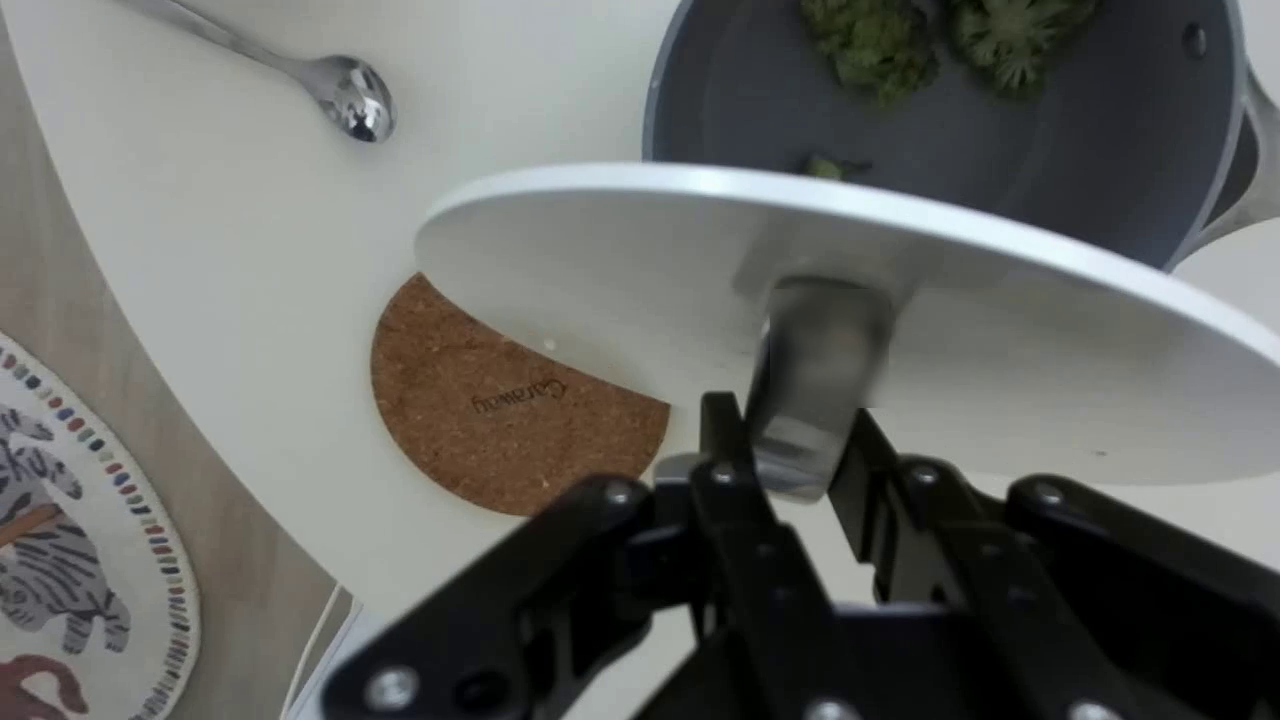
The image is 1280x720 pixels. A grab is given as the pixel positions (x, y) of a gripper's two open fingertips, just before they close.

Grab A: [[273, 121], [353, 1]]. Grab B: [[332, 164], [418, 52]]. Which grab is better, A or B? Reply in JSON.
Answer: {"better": "B", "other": "slips"}

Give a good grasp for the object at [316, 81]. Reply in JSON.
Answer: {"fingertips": [[328, 137], [389, 52]]}

